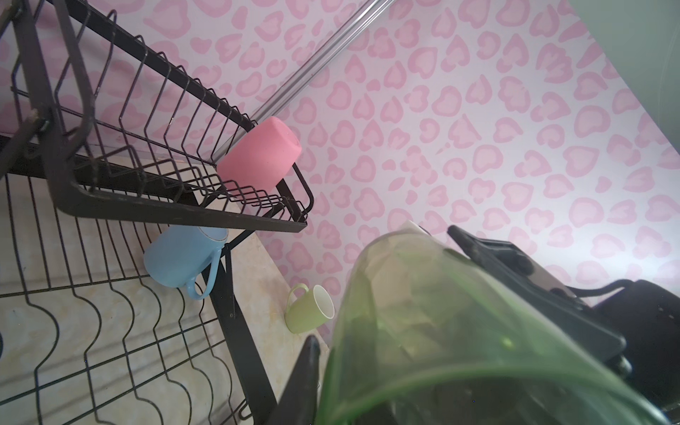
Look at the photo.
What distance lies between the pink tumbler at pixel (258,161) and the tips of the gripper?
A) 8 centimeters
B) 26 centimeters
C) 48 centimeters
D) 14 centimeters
B
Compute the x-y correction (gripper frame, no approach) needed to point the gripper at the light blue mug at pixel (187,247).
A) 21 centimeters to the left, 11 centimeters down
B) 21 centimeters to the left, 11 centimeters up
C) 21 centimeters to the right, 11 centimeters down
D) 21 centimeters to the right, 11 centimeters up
A
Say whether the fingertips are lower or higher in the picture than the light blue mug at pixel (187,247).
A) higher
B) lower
B
